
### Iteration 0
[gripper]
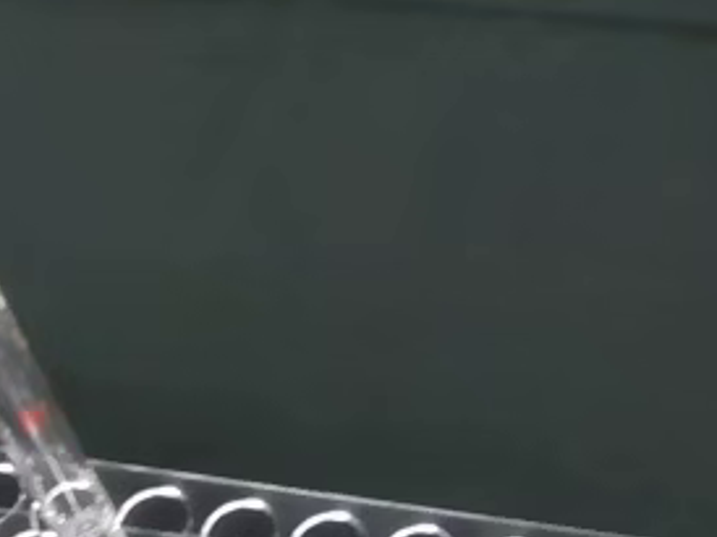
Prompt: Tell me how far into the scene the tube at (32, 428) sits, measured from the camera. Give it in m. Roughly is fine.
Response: 0.39 metres.


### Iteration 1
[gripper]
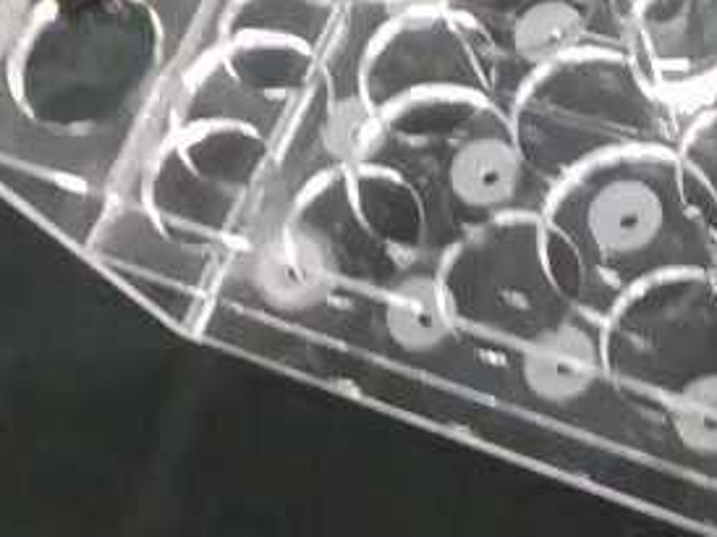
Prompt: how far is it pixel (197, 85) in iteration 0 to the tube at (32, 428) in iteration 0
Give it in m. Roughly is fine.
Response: 0.26 metres.

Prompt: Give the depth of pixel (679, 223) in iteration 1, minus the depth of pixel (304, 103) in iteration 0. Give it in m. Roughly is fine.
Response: -0.38 metres.

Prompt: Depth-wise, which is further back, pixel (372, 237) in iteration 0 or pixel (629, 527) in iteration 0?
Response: Pixel (372, 237) in iteration 0.

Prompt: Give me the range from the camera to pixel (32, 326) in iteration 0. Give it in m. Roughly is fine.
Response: 0.56 metres.

